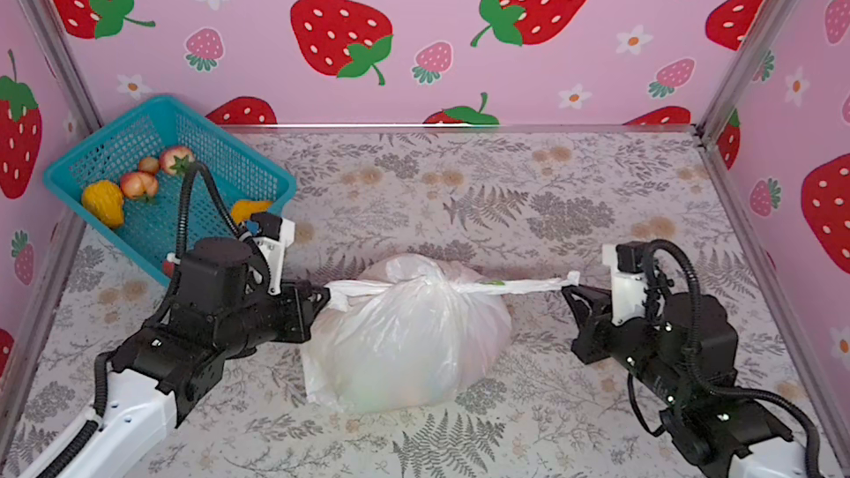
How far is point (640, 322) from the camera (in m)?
0.724
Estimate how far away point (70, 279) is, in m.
1.039
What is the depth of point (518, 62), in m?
1.162
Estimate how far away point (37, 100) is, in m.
1.062
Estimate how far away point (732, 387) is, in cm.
63.4
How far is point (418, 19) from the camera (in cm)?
110.0
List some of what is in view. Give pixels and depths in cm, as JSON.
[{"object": "yellow fake lemon", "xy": [105, 198], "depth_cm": 106.7}, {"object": "red fake apple", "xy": [145, 187], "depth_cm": 109.7}]
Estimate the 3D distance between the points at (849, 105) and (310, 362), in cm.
83.8
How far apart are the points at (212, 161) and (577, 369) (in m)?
0.684
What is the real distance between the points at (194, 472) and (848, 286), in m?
0.943
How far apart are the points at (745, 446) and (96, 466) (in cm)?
55.1
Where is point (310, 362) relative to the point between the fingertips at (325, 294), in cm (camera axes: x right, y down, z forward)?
-2.3, 9.7, 4.0
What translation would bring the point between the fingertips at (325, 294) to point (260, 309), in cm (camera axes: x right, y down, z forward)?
-6.2, -0.1, -11.5
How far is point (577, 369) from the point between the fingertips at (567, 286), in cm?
17.7
